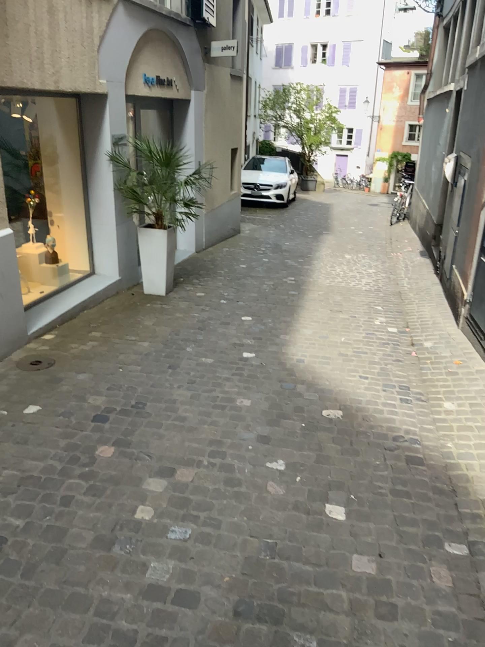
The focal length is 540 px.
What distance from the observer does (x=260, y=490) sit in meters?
2.59

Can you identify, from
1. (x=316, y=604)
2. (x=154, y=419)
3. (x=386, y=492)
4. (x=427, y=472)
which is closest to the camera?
(x=316, y=604)

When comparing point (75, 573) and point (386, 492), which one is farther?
point (386, 492)

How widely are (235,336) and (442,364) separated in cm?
169

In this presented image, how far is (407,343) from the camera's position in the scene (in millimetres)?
4625

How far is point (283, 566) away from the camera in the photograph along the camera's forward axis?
213cm

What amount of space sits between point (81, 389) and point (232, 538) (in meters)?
1.66

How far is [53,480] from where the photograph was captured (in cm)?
257

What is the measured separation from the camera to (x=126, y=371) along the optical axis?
3814 millimetres

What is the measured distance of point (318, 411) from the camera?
11.1ft

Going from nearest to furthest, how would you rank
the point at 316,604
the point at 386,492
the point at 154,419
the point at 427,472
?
1. the point at 316,604
2. the point at 386,492
3. the point at 427,472
4. the point at 154,419

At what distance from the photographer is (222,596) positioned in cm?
197

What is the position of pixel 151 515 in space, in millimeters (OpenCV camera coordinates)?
(-394, 873, 2367)

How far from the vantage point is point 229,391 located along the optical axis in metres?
3.59

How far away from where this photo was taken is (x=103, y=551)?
84.6 inches

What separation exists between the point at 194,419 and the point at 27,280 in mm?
1769

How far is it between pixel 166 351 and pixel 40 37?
2447 millimetres

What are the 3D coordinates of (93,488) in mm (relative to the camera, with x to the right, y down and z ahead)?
(-693, 802, 2529)

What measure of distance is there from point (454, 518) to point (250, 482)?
95cm

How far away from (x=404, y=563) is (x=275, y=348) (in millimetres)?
2362

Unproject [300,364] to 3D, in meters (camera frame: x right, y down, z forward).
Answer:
(0.45, 0.36, 4.12)

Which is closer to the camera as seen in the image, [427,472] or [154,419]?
[427,472]
